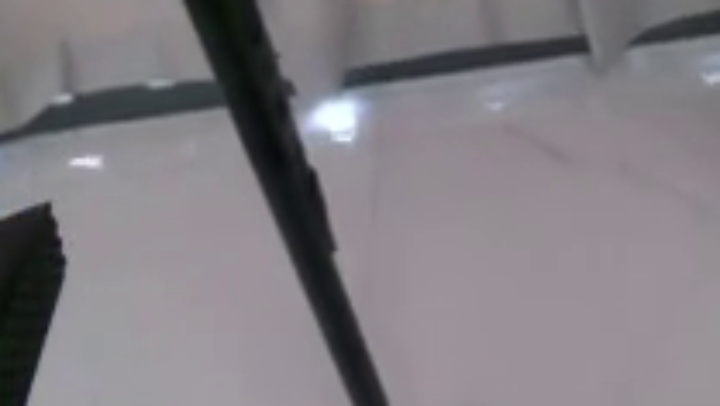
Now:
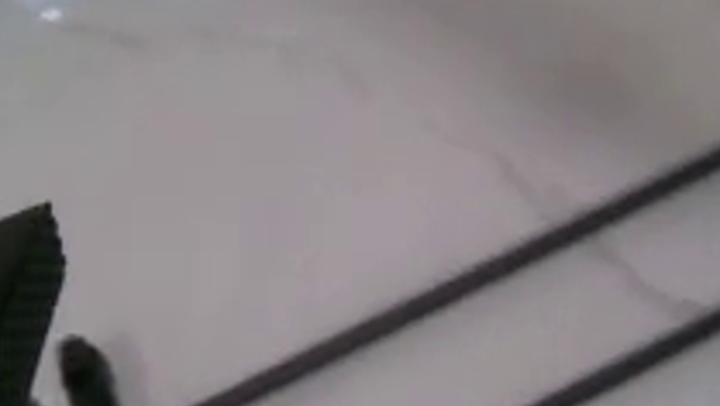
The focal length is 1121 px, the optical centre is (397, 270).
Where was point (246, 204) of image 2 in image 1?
[622, 338]
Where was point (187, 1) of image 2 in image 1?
[620, 131]
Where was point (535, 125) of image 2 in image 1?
out of view
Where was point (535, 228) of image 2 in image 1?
out of view
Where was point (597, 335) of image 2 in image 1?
out of view
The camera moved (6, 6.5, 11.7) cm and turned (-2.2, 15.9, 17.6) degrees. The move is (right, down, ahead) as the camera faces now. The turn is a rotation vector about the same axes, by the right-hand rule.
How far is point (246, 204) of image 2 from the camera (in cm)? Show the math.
Same point in image 1: (622, 338)
Lens distortion: small
Without the rotation = (622, 338) rotated by (2.2, -15.9, -17.6) degrees = (316, 272)
Shift in x = 316 - 246 = 70 px
Pixels from centre = 316 - 397 = -81 px
Depth = (focal length × move right - pixels from centre × move ahead) / shift = (1121 × 6 - (-81) × 11.7) / 70 = (6726 - (-947.7)) / 70 = 7673.7 / 70 = 109.6 cm
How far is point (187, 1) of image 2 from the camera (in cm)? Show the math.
Same point in image 1: (620, 131)
Lens distortion: small
Without the rotation = (620, 131) rotated by (2.2, -15.9, -17.6) degrees = (252, 76)
Shift in y = 76 - 1 = 75 px
Pixels from centre = 76 - 270 = -194 px
Depth = (focal length × move down - pixels from centre × move ahead) / shift = (1121 × 6.5 - (-194) × 11.7) / 75 = (7286.5 - (-2269.8)) / 75 = 9556.3 / 75 = 127.4 cm
